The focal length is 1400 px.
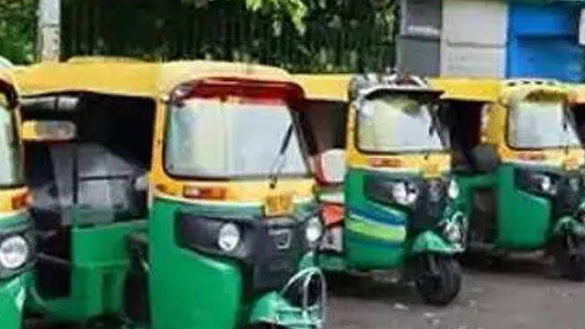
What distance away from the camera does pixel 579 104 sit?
14777 millimetres

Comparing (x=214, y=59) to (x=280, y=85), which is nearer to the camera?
(x=280, y=85)

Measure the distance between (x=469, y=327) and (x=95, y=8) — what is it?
5.72 metres

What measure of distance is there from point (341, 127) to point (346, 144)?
16.3 inches

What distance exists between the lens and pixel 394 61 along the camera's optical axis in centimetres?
1711

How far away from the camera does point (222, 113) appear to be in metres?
7.84

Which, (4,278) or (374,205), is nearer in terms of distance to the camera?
(4,278)

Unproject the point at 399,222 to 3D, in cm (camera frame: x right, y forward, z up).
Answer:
(84, 1094, -46)

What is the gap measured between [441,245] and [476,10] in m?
5.83

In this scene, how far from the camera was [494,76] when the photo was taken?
53.8ft

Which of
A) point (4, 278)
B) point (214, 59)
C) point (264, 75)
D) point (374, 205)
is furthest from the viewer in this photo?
point (214, 59)

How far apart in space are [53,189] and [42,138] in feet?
1.03

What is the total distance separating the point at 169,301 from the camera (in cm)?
773

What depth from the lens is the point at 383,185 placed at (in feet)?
36.0

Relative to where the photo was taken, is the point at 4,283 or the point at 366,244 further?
the point at 366,244

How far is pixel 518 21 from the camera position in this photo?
53.7 feet

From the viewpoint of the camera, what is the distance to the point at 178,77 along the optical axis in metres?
7.76

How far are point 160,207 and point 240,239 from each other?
49cm

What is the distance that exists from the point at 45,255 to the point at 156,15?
616cm

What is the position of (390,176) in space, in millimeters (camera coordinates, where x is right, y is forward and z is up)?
(769, 10955, -95)

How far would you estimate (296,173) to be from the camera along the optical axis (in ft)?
26.3

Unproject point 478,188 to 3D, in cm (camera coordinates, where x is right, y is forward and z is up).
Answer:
(172, 1287, -22)

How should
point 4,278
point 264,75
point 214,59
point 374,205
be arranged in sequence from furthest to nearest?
point 214,59 > point 374,205 > point 264,75 > point 4,278
